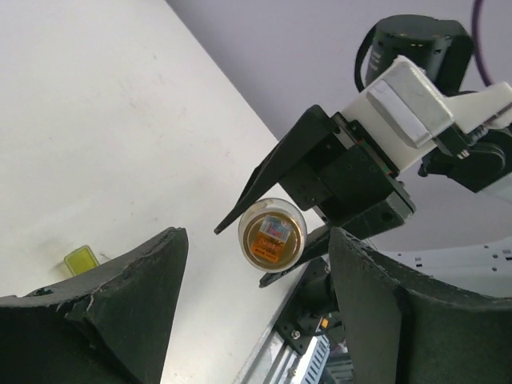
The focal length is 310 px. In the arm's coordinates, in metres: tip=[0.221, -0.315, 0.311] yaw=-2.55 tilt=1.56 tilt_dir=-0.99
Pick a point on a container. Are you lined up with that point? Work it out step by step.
Container: pixel (273, 231)
Going straight down, the gripper lands at: (87, 345)
Offset right in the picture ≈ 0.029 m
Offset up in the picture ≈ 0.023 m
Picture right, in the arm's axes = (cos(yaw), sin(yaw)) = (cos(-2.55), sin(-2.55)) = (-0.830, -0.558)
Picture up, in the arm's axes = (-sin(yaw), cos(yaw)) = (0.558, -0.830)
Move = offset right × picture right + offset up × picture up = 0.029 × (-0.830, -0.558) + 0.023 × (0.558, -0.830) = (-0.011, -0.035) m
New position = tip + move = (0.221, -0.315) + (-0.011, -0.035) = (0.210, -0.350) m
Length of the move = √((-0.011)² + (-0.035)²) = 0.037 m
Lined up (within 0.02 m)? 0.037 ≥ 0.02, so no
